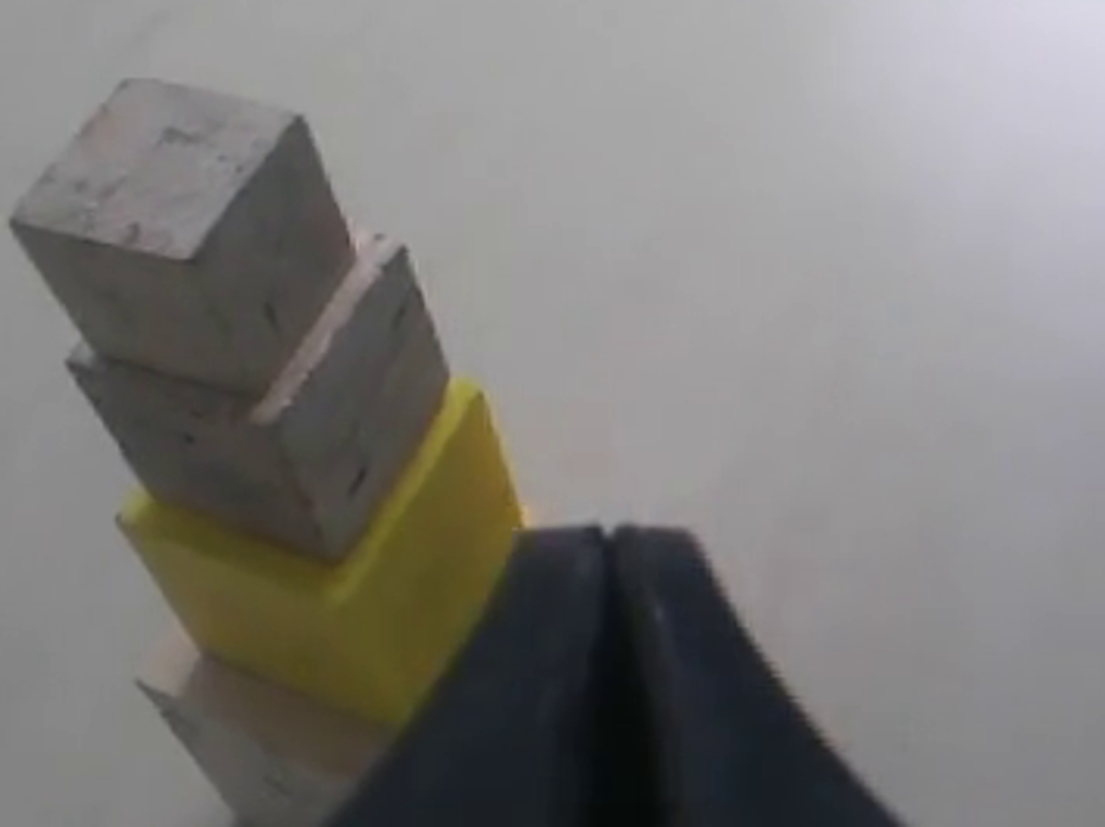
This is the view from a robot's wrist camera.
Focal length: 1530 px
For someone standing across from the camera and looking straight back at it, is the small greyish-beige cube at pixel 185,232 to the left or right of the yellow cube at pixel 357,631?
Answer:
right
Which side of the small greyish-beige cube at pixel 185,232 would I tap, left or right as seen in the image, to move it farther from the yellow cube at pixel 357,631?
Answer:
right
